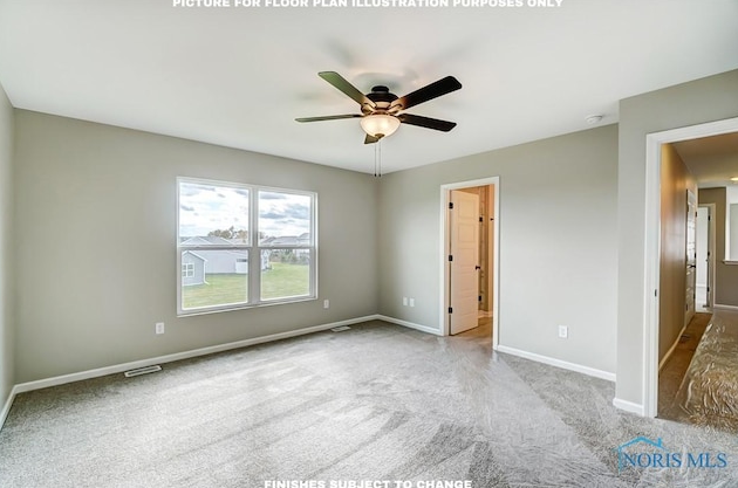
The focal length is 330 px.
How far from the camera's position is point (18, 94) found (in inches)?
102

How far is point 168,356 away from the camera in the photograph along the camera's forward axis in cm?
364

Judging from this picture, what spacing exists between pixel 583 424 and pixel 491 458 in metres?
0.90

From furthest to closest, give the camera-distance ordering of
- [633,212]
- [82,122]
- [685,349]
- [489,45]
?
1. [685,349]
2. [82,122]
3. [633,212]
4. [489,45]

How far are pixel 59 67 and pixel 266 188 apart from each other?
2.38 m

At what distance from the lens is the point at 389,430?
7.66ft

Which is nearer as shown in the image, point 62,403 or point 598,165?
point 62,403

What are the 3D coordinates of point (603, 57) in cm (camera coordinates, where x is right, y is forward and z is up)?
(148, 209, 117)

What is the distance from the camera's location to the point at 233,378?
3.21 meters

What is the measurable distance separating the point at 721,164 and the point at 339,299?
565cm

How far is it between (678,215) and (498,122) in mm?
2687

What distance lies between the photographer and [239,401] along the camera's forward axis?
2.74 meters

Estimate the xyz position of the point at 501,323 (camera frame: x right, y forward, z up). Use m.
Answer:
(1.65, 4.12, -0.99)

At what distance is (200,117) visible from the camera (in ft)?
10.1

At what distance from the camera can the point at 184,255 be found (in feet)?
12.5

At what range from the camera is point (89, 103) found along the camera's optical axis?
2796mm

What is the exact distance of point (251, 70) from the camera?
7.39 feet

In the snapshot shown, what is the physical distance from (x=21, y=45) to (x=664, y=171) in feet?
16.2

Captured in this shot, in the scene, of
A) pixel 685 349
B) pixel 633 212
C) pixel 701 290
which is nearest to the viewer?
pixel 633 212

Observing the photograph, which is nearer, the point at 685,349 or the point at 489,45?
the point at 489,45

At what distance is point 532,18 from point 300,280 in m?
4.05

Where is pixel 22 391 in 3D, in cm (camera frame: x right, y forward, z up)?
(-302, 286, -129)

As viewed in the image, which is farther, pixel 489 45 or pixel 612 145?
pixel 612 145
